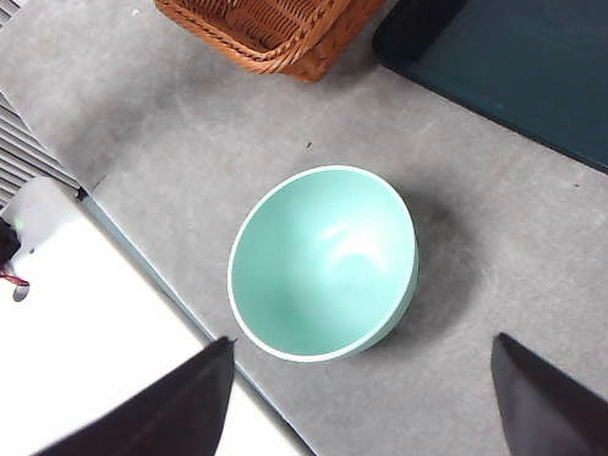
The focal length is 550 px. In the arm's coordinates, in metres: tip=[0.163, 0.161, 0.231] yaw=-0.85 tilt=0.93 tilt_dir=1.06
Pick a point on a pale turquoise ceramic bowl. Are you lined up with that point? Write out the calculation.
Pale turquoise ceramic bowl: pixel (322, 263)
Going straight down, the gripper lands at: (518, 447)
Offset right in the image ≈ -0.115 m
Offset up in the image ≈ 0.117 m
Image right, in the arm's axes = (cos(yaw), sin(yaw)) = (cos(-0.85), sin(-0.85)) = (0.660, -0.751)
Image up, in the arm's axes = (-sin(yaw), cos(yaw)) = (0.751, 0.660)
Move = offset right * image right + offset up * image up = -0.115 * (0.660, -0.751) + 0.117 * (0.751, 0.660) = (0.012, 0.164) m
Goal = tip + move = (0.163, 0.161) + (0.012, 0.164) = (0.175, 0.325) m
Distance to move = sqrt(0.012^2 + 0.164^2) = 0.164 m
Lined up (within 0.02 m)? 0.164 >= 0.02, so no
